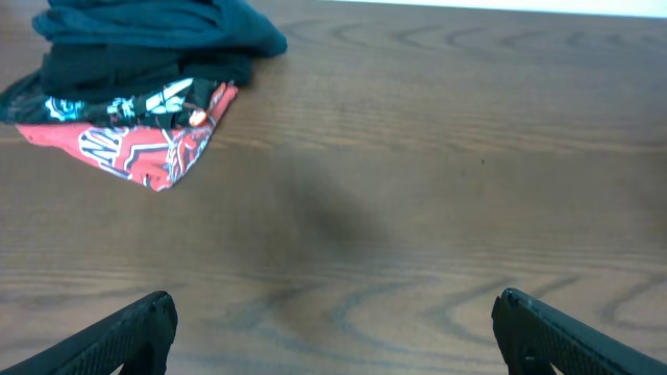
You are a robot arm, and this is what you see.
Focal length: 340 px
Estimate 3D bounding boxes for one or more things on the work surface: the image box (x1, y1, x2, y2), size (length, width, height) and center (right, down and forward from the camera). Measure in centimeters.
red printed cloth: [17, 83, 238, 191]; [25.5, 11.9, 4.3]; [-24.1, -5.2, 41.4] cm

